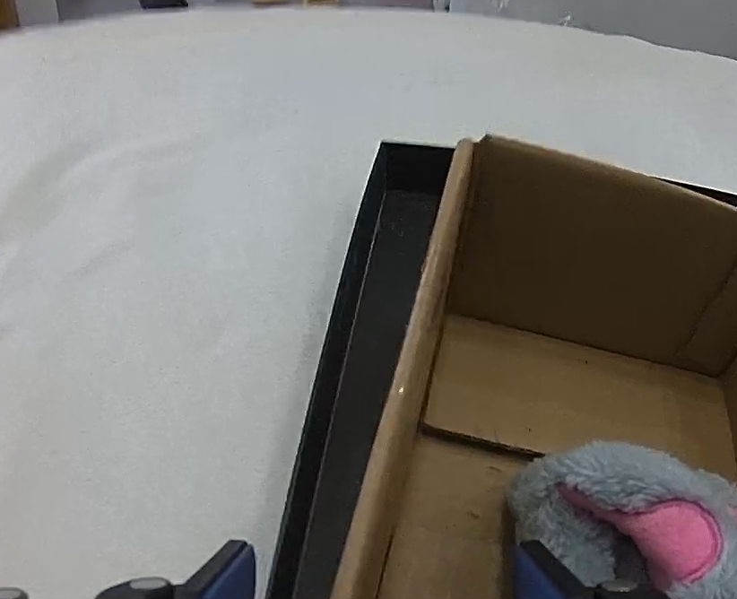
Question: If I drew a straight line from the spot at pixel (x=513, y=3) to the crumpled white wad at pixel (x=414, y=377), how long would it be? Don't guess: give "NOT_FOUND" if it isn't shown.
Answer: NOT_FOUND

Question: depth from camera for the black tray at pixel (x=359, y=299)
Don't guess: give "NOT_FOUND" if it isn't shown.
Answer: Approximately 32.9 cm.

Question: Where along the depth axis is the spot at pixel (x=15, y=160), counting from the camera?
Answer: Close to 43.8 cm.

